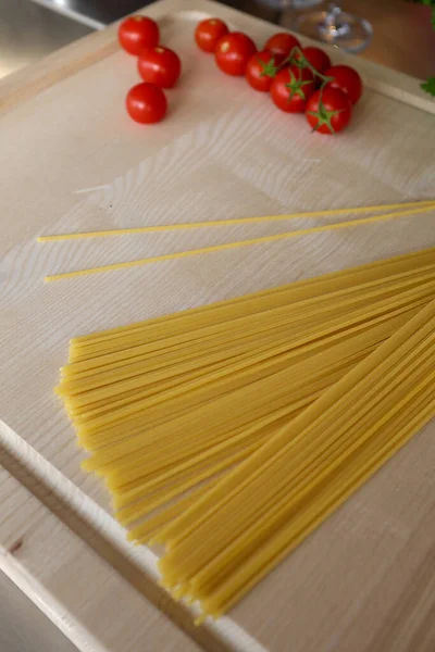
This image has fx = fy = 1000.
Input: Figure out whether the clear glass base at pixel (336, 29) or the red cherry tomato cluster at pixel (286, 73) is nearer the camera.
a) the clear glass base
b) the red cherry tomato cluster
Output: b
Input: How wide is the cherry tomato at pixel (293, 89), for grasping purposes?
a) 2.8 centimetres
b) 1.6 centimetres
Output: a
Input: How far apart are the clear glass base at pixel (336, 29) and the red cherry tomato cluster at pixel (286, 73) in real space, point to point?
a) 16.8 centimetres
b) 10.5 centimetres
c) 6.5 centimetres
d) 4.1 centimetres
Output: a
Input: Give the depth of the cherry tomato at pixel (293, 89) relative to the camera.
a) 70.0 centimetres
b) 39.8 centimetres
c) 22.7 centimetres
Output: a
Input: How long is it, the clear glass base at pixel (336, 29)?
a) 6.5 centimetres
b) 4.0 centimetres
Output: a
